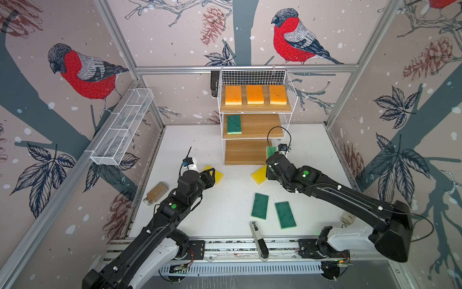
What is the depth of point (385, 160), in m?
0.781
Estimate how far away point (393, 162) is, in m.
0.745
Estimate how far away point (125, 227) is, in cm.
86.0
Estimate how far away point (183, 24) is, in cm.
81.6
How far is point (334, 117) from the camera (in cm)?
120.1
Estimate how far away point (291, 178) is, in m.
0.572
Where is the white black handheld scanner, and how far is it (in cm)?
(263, 252), 69.3 cm
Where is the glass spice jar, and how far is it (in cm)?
(158, 191), 87.8 cm
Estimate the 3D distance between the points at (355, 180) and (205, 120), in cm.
100.7
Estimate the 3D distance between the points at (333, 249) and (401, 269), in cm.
35.0
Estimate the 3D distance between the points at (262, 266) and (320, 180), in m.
0.466
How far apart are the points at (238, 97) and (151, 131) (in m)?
0.728
